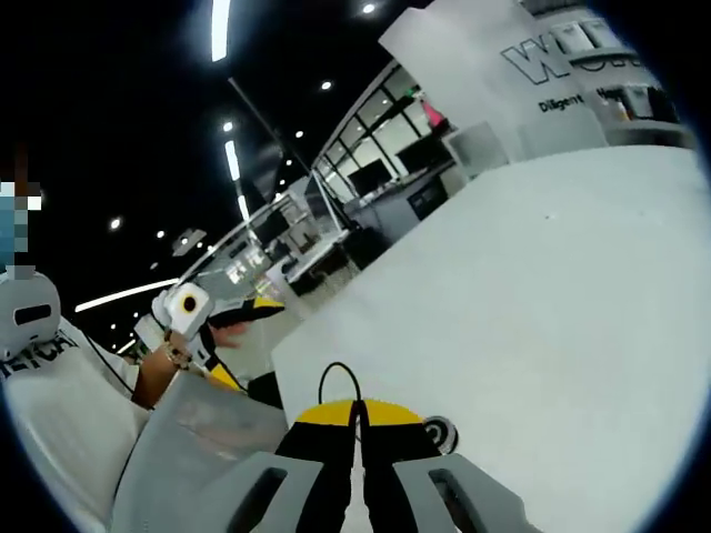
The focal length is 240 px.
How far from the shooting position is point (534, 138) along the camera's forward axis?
71.4 centimetres

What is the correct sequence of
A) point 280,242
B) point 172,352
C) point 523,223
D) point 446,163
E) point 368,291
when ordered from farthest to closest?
point 280,242, point 446,163, point 368,291, point 523,223, point 172,352

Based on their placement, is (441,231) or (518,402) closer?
(518,402)

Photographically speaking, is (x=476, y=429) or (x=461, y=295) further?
(x=461, y=295)

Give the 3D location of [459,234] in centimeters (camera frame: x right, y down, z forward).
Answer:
(24.5, -11.8, 52.6)

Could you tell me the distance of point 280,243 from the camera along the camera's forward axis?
12.691 ft

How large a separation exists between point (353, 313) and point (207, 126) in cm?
310.9

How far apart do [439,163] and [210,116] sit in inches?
108.49

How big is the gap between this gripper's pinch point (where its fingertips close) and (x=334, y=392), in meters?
0.23

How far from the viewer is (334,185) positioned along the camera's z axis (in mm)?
5139

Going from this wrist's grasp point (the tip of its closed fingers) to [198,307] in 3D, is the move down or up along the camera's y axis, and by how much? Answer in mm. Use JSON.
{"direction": "up", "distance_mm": 28}

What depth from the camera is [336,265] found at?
4.05 m

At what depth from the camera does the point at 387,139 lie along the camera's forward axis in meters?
3.48

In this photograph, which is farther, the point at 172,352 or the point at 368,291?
the point at 368,291

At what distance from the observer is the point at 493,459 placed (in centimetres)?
12.9

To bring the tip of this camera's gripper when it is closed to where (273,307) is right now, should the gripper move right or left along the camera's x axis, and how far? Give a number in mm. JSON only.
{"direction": "left", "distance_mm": 130}

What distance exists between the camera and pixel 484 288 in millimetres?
320

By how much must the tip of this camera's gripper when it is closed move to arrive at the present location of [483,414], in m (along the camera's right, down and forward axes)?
(0.113, 0.061, 0.046)

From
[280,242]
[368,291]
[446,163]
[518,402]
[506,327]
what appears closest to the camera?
[518,402]

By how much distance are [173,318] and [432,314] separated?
38.0 centimetres

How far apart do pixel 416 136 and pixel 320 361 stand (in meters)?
3.69

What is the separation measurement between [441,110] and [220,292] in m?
5.57

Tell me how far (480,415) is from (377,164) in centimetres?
297.3

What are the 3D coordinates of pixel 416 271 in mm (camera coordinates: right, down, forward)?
(127, -26, 508)

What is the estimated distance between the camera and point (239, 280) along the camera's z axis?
506.7cm

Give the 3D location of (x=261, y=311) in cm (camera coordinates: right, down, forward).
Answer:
(-14.5, 4.2, 33.1)

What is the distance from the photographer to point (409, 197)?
2080 millimetres
